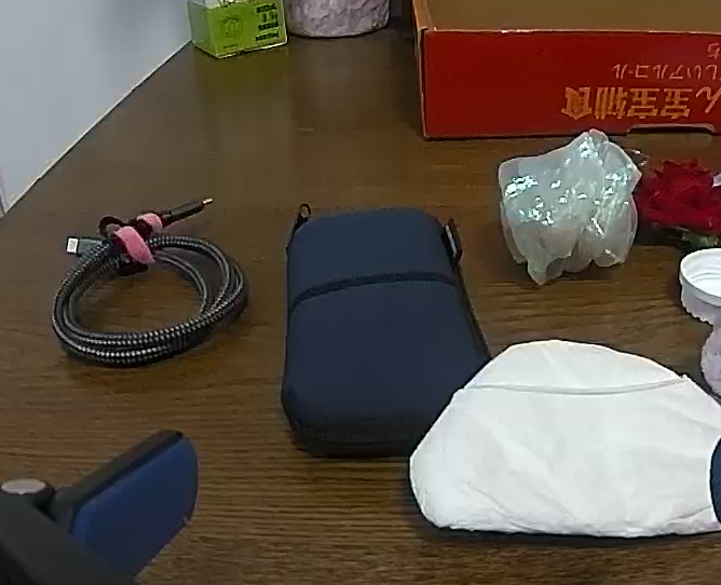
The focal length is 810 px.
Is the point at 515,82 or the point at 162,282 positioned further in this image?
the point at 515,82

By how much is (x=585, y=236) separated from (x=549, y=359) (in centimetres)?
8.9

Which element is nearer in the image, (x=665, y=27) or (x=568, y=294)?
(x=568, y=294)

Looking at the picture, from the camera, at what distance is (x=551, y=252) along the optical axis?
33.0cm

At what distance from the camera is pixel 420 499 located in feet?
0.732

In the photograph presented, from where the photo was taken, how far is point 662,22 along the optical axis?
66.6cm

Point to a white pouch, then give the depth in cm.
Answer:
(568, 438), 23.4 cm

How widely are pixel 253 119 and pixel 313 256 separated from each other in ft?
0.859

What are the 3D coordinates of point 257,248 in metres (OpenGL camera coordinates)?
(-0.052, 0.022, -0.404)

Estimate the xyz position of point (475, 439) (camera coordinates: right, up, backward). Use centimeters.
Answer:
(3.3, -4.4, -23.3)

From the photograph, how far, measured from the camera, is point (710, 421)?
24.4 centimetres

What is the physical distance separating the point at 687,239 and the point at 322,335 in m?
0.186

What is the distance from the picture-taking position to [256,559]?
0.776ft

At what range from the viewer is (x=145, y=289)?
37.5 centimetres

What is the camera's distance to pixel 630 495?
22.0cm

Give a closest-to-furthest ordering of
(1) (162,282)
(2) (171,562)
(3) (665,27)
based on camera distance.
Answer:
1. (2) (171,562)
2. (1) (162,282)
3. (3) (665,27)

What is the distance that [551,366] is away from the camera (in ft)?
0.838

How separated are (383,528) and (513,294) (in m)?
0.142
